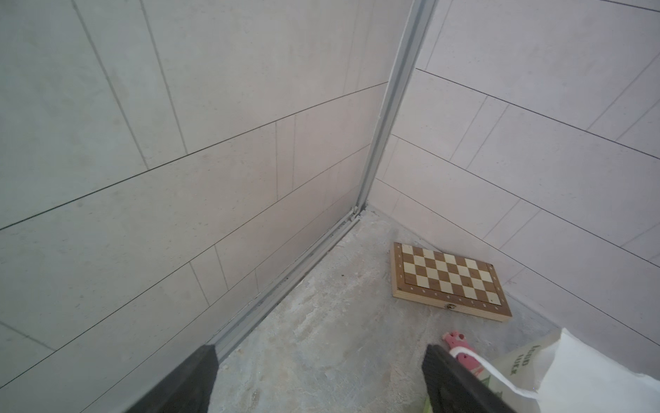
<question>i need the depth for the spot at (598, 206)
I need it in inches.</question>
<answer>16.5</answer>
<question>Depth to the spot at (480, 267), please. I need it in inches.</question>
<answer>21.8</answer>
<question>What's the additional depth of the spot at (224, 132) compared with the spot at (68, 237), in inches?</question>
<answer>3.0</answer>
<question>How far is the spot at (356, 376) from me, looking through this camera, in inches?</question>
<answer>15.0</answer>
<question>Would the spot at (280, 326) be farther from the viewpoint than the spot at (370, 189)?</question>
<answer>nope</answer>
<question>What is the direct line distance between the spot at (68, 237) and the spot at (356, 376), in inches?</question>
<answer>16.0</answer>
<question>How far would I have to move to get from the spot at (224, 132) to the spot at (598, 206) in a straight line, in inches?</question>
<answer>23.5</answer>
